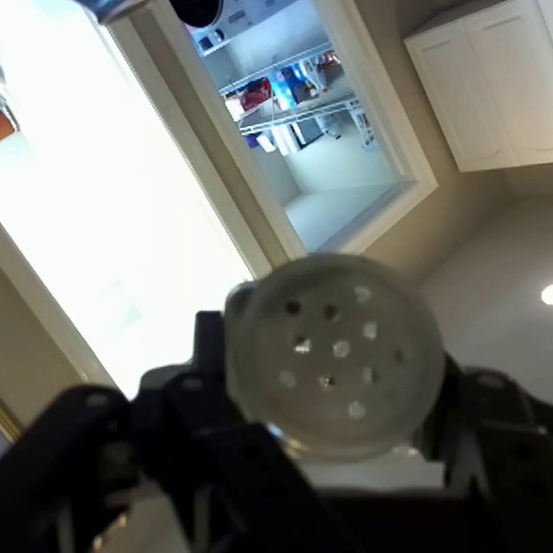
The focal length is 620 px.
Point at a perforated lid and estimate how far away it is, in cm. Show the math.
Location: (337, 357)
Opposite edges: (258, 285), (414, 430)
Apparent size = sqrt((414 - 258)^2 + (430 - 285)^2) = 213 px
Physical size: about 4.5 cm
Distance = focal length * physical size / apparent size = 620 * 4.5 / 213 = 13.1 cm
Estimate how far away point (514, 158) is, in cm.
294.3
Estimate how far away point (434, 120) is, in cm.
312.9
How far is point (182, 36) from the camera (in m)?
2.489
